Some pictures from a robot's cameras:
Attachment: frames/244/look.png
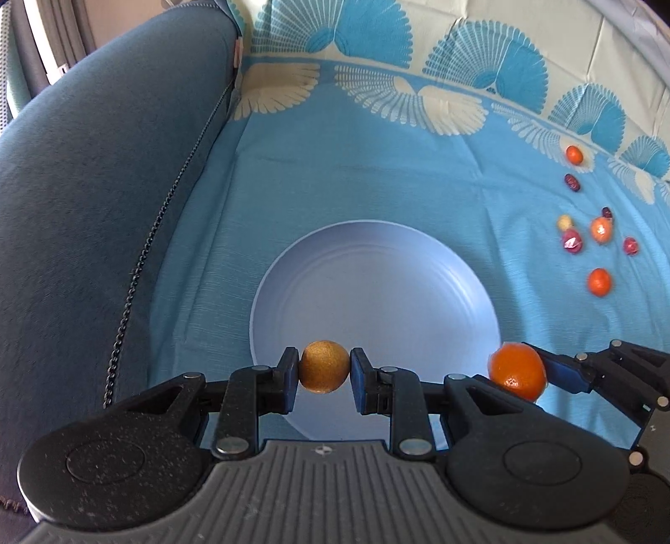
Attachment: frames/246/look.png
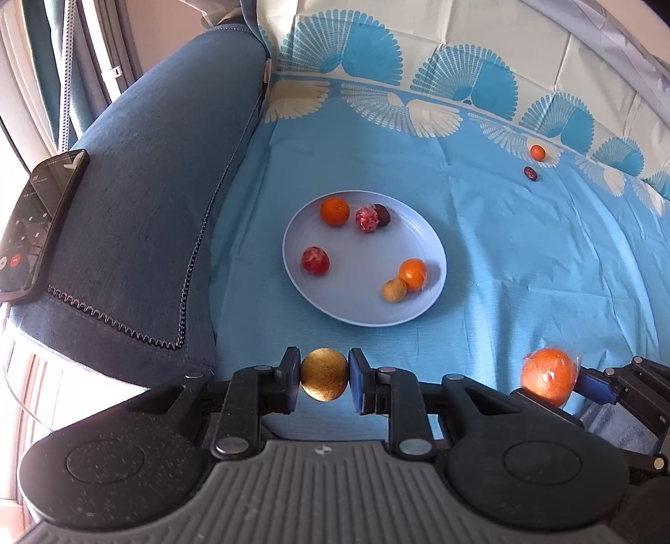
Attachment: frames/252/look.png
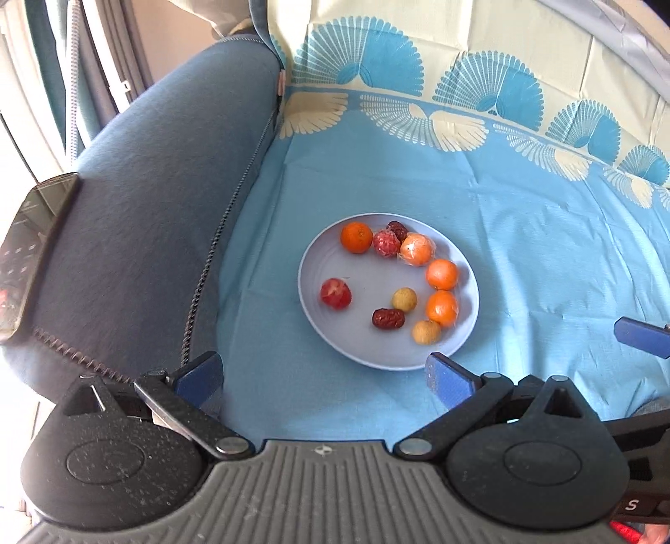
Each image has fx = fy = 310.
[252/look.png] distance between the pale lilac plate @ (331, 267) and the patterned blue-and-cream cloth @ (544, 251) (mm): 324
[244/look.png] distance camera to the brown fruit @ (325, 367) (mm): 132
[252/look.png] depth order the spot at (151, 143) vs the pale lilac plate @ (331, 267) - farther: pale lilac plate @ (331, 267)
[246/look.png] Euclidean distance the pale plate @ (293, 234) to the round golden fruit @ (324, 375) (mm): 262
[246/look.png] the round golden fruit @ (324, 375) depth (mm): 132
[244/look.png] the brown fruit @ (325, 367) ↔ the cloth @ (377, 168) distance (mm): 282
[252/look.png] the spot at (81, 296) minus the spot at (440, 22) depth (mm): -249
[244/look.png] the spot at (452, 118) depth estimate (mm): 426
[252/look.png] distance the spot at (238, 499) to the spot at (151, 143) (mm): 319
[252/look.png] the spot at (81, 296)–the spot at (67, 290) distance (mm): 13
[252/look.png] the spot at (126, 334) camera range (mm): 189
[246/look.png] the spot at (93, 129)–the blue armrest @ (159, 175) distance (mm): 135
